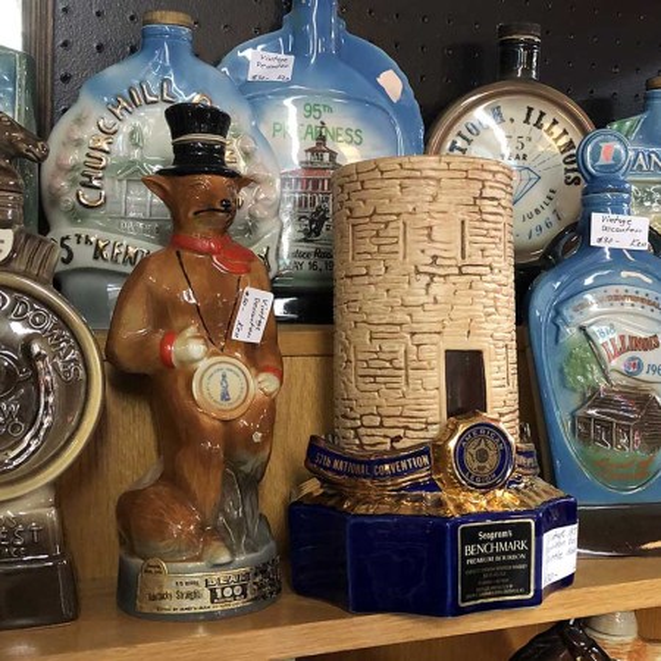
Is the breadth of the brown fox figurine decanter located at (200, 394) smaller than 0.05m? Write 1 for yes and 0 for no. Answer: 0
For a two-finger grasp, how wide is the top hat on figurine located at (199, 140), in m? Digits only. Answer: 0.048
Planning a pinch grasp: is the blue ceramic decanter located at (138, 150) narrower than the 0.3m finger gap? Write 1 for yes and 0 for no. Answer: 1
What is the longest dimension of the bottle cap located at (168, 18), in m? Digits only. Answer: 0.040
What does the brown fox figurine decanter located at (200, 394) measure lengthwise, in m? Digits only. Answer: 0.339
Tell me the distance from the viewpoint to the blue ceramic decanter located at (138, 150). Use m. Digits only. Answer: 1.144
Which is further into the scene, the bottle cap located at (168, 18) or the brown fox figurine decanter located at (200, 394)? Answer: bottle cap
From the camera, how far is the white label card located at (560, 554), in m? Digits only. Answer: 1.052
